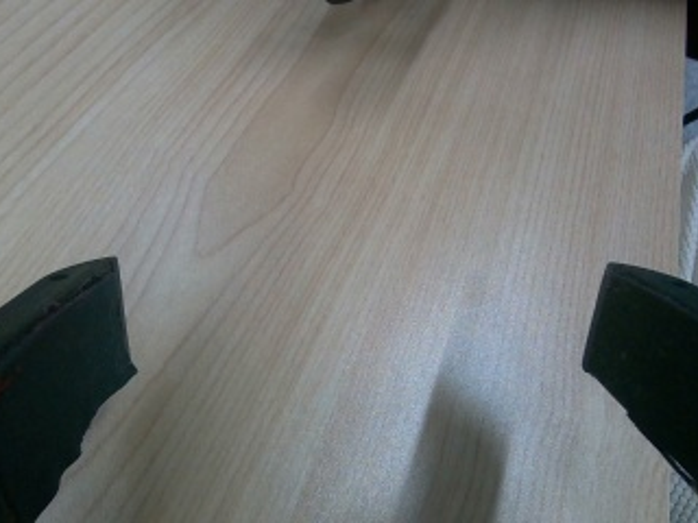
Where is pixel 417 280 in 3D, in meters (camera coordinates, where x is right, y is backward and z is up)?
(0.018, -0.132, -0.005)

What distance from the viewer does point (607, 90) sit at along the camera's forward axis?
188 millimetres

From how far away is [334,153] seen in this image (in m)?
0.15

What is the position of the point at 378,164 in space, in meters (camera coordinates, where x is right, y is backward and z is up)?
(0.009, -0.149, 0.030)

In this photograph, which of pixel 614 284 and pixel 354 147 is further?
pixel 354 147

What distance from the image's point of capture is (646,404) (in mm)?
81

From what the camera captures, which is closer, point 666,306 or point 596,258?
point 666,306

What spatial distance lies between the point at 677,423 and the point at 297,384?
7.2cm

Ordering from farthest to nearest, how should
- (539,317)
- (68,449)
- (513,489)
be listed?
(539,317) → (513,489) → (68,449)

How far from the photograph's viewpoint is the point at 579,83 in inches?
7.37

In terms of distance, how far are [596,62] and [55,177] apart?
0.20 m

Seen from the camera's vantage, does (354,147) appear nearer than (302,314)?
No

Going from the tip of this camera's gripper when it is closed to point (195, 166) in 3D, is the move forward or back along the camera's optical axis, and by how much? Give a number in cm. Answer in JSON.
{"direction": "forward", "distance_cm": 2.2}

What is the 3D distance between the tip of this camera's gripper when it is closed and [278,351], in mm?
23

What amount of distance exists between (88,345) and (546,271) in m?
0.12

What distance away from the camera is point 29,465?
5.8 cm

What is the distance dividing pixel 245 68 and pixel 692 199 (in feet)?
0.52

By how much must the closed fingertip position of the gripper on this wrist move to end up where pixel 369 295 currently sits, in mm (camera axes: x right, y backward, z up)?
(5, -13, -1)

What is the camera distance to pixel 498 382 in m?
0.12

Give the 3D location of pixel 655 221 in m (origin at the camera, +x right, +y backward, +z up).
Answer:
(0.097, -0.158, 0.013)

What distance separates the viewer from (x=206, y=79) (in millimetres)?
153

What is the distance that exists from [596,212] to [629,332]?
0.272ft

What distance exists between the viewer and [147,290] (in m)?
0.12

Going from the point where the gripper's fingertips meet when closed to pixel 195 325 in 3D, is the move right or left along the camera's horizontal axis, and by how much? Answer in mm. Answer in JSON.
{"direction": "left", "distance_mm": 38}

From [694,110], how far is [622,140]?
1380 millimetres

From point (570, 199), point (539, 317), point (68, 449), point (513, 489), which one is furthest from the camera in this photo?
point (570, 199)

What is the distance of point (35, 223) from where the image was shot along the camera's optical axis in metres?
0.12
